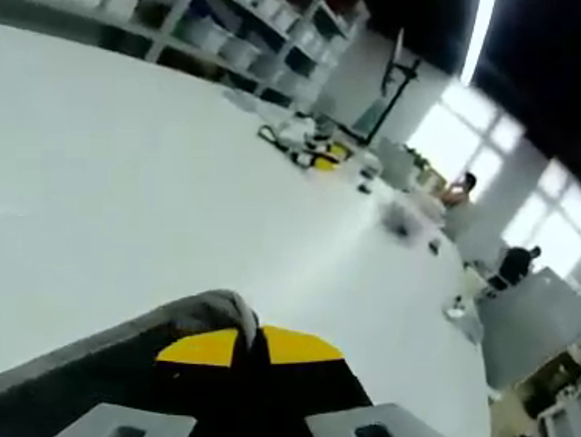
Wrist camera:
<question>How far does pixel (10, 171) lie from the point of view of this shot?</question>
<answer>~0.22 m.</answer>
<question>Give me the range from the camera to pixel (350, 59).</question>
<answer>~5.28 m.</answer>
<question>What's the depth to pixel (83, 31)?</question>
<answer>~1.92 m.</answer>
<question>Estimate the true distance between pixel (350, 59) and pixel (508, 202).</question>
<answer>~3.76 m.</answer>
<question>Of pixel (325, 255) and pixel (508, 202), which sits deeper in the scene?</question>
<answer>Pixel (508, 202).</answer>
<question>What's the depth to pixel (432, 70)?</question>
<answer>~4.91 m.</answer>
<question>Distance from pixel (135, 103) to pixel (325, 255)?</question>
<answer>~0.44 m.</answer>
